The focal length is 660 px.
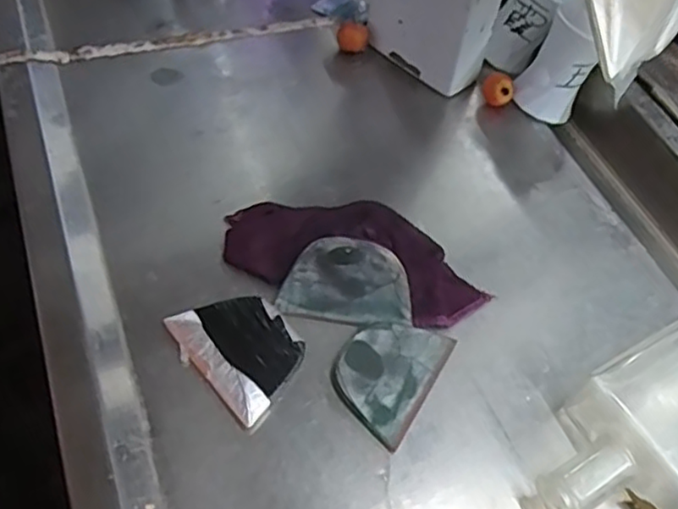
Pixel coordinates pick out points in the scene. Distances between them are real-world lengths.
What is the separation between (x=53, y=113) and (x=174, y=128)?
91 millimetres

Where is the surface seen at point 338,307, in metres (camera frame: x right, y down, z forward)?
(0.000, 0.034, 0.433)

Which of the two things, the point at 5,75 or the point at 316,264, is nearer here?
the point at 316,264

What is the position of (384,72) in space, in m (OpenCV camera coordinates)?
(0.042, -0.165, 0.597)

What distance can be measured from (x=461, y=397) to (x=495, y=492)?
59 millimetres

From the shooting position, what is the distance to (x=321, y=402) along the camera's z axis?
0.40 metres

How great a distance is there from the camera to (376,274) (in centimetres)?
43.1

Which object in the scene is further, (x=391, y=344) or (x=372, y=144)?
(x=372, y=144)

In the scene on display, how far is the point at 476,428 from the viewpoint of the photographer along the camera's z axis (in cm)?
39.3

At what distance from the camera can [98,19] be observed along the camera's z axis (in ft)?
2.34

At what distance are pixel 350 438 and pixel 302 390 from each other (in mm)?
42

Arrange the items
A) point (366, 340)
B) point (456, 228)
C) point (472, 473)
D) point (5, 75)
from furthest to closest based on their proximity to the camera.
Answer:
point (5, 75)
point (456, 228)
point (366, 340)
point (472, 473)

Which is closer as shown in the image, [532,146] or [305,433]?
[305,433]

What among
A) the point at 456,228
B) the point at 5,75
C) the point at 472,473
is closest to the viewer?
the point at 472,473

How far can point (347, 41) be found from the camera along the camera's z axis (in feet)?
1.95

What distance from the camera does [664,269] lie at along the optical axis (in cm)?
49.4

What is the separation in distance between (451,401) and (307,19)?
0.40m

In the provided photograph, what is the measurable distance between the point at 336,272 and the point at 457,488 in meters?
0.15

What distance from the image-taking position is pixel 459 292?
45.0 centimetres

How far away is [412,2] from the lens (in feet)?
1.82

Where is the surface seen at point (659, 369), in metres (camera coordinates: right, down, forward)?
(0.189, 0.068, 0.377)

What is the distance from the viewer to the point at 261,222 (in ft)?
1.55

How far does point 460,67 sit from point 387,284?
0.23m
